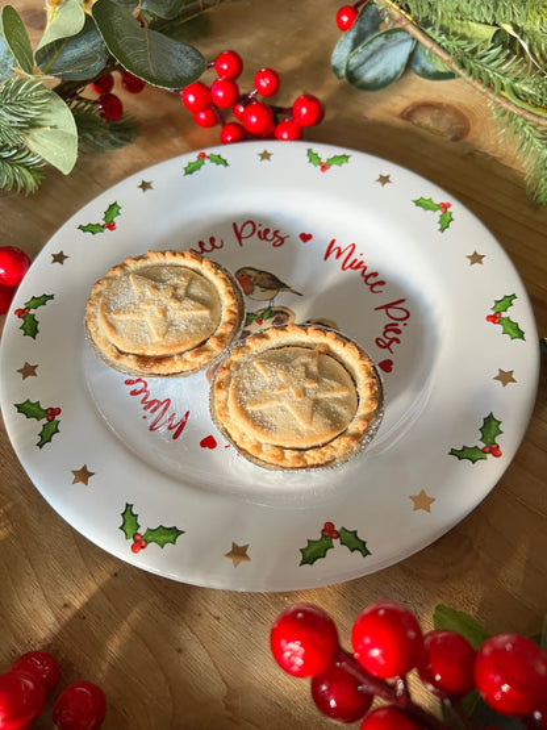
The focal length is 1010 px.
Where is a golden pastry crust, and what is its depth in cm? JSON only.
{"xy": [296, 397], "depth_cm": 38.5}
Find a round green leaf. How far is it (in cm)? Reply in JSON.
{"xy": [54, 134], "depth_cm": 42.0}
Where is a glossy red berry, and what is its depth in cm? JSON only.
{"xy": [387, 639], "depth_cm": 27.1}
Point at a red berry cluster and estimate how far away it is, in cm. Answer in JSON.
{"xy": [247, 104], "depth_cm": 47.2}
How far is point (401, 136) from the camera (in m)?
0.47
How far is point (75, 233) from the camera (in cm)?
43.9
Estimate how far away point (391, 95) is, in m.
0.49
